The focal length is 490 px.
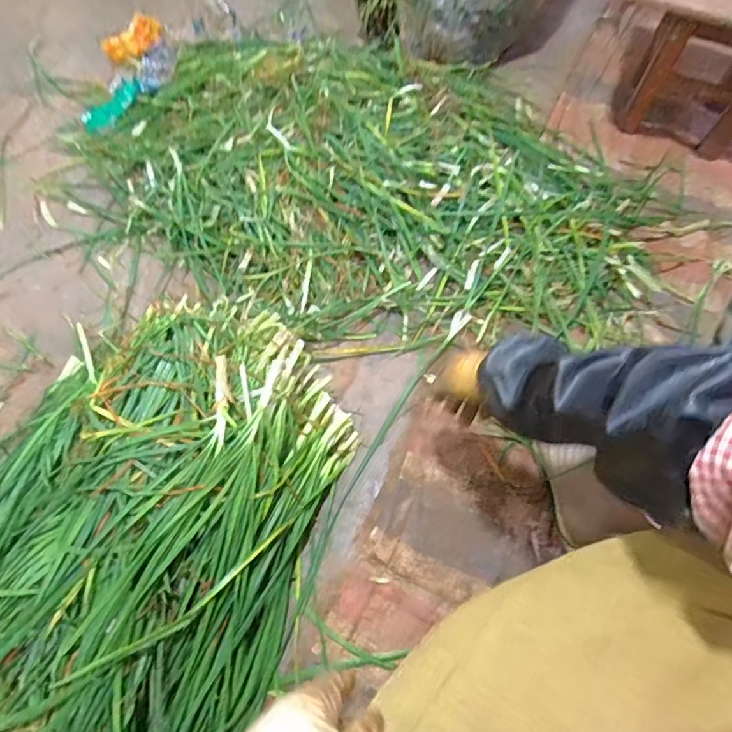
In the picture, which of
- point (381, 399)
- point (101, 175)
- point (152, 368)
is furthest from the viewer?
point (101, 175)

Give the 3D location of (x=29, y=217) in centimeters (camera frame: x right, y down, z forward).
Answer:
(-67.4, -29.7, 98.5)

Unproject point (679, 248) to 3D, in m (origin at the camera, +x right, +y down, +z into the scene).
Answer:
(0.585, -0.220, 0.917)

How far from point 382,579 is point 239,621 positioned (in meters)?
0.191

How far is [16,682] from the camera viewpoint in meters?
0.527

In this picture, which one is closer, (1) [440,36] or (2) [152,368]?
(2) [152,368]

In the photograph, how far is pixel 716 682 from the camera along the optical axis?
1.040 ft

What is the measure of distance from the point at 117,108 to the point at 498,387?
3.584 ft

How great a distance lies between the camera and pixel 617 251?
863 mm

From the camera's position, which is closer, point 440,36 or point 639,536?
point 639,536

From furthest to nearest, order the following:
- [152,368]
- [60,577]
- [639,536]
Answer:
[152,368]
[60,577]
[639,536]

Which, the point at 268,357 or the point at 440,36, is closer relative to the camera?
the point at 268,357

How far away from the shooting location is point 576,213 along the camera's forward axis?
0.868 m

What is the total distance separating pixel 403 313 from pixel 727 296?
22.75 inches

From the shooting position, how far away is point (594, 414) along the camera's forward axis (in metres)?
0.381

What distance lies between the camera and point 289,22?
1245mm

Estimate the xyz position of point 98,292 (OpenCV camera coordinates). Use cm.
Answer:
(-49.5, -13.6, 90.9)

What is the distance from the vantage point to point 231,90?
3.425 ft

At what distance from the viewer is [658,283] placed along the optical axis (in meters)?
0.862

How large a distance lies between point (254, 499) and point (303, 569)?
0.137 m

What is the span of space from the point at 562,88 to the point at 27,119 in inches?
48.18

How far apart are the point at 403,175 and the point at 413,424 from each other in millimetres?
476

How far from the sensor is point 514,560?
677mm
